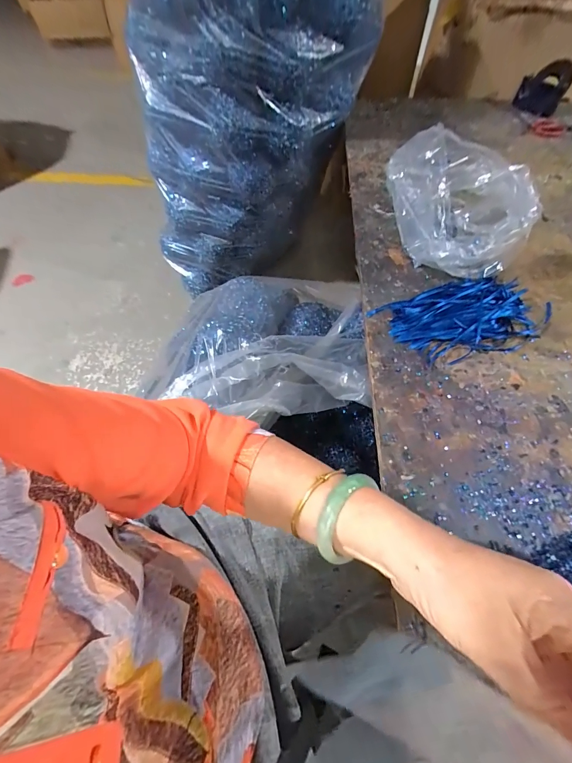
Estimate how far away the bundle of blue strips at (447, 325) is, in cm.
58.3
